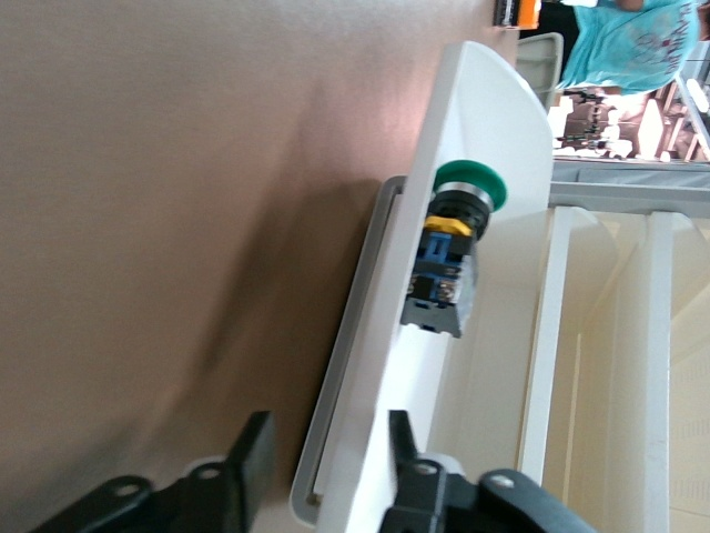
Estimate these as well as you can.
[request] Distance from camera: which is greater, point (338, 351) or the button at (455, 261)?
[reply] Point (338, 351).
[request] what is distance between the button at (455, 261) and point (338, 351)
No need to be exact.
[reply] Around 7in.
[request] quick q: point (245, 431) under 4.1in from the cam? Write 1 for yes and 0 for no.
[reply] 0
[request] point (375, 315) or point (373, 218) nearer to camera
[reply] Point (375, 315).
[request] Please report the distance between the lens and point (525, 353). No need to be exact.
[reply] Around 12in.
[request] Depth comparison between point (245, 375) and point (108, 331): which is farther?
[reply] Point (245, 375).
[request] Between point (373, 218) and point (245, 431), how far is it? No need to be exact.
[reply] Around 10in.
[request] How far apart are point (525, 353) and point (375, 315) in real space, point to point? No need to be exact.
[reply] Around 7in.
